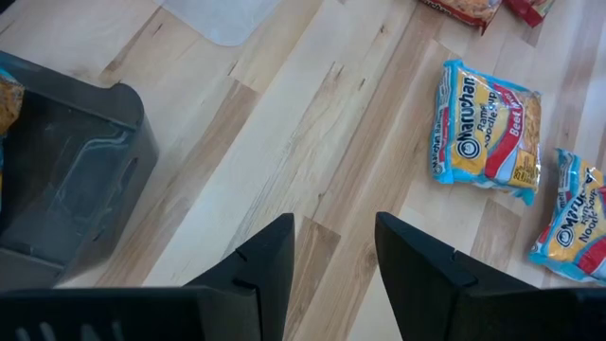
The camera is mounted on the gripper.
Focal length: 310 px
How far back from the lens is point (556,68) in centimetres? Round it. 41
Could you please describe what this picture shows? A black gripper is held above a wooden surface with several packets of ramen noodles on the right and a dark plastic bin on the left.
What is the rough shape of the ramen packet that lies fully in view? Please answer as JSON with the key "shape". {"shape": "square"}
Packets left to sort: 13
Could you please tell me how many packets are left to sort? 13 packets
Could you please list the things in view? Ramen noodle packets, a dark bin, a translucent plastic item, gripper fingers, a wooden surface
